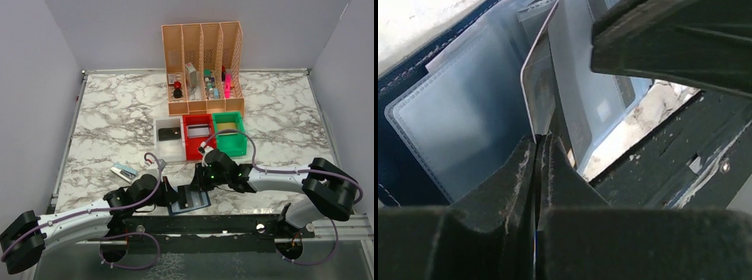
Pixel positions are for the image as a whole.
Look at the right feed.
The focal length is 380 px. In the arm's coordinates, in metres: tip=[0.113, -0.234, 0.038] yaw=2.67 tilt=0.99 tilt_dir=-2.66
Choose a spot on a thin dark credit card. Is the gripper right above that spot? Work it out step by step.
Thin dark credit card: at (539, 70)
Where the gripper would land: (503, 132)
Gap right in the image ≈ 0.005 m
Gap up in the image ≈ 0.028 m
Image right, in the arm's axes = (cos(yaw), sin(yaw)) = (cos(2.67), sin(2.67)) = (-0.891, 0.454)
Image up, in the arm's axes = (-sin(yaw), cos(yaw)) = (-0.454, -0.891)
Move = gap right * image right + gap up * image up = 0.005 * (-0.891, 0.454) + 0.028 * (-0.454, -0.891) = (-0.017, -0.023) m
Target = tip + move = (0.113, -0.234) + (-0.017, -0.023) = (0.096, -0.257) m
Length of the move = sqrt((-0.017)^2 + (-0.023)^2) = 0.029 m
Lined up (within 0.02 m)? 0.029 >= 0.02, so no
